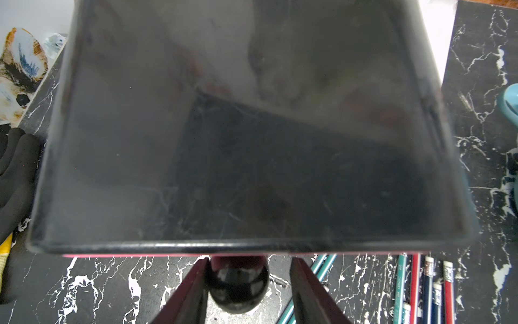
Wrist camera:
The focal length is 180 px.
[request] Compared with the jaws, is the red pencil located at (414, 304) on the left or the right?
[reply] Right
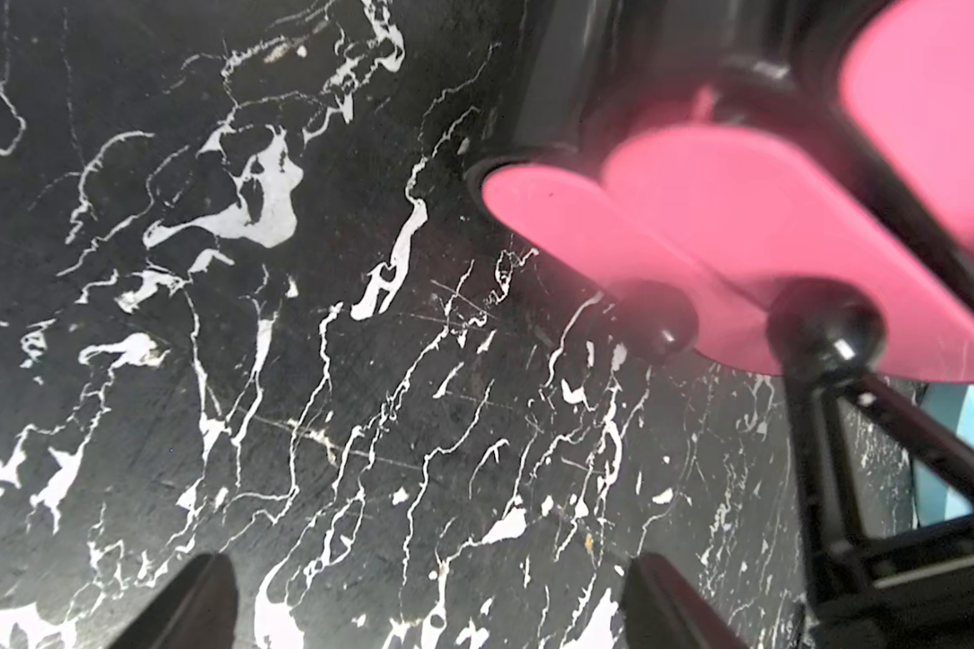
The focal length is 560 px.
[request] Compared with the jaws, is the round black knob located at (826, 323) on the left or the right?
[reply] Right
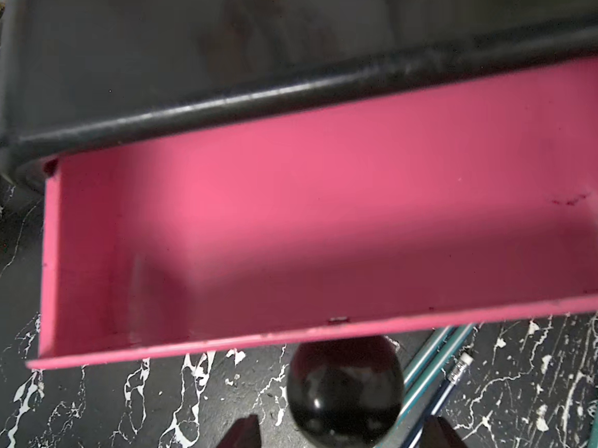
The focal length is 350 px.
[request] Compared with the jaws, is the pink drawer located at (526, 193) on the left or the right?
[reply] Right
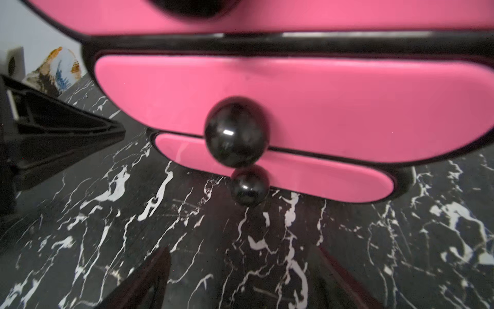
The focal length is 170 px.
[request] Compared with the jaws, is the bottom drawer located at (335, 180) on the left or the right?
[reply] Right
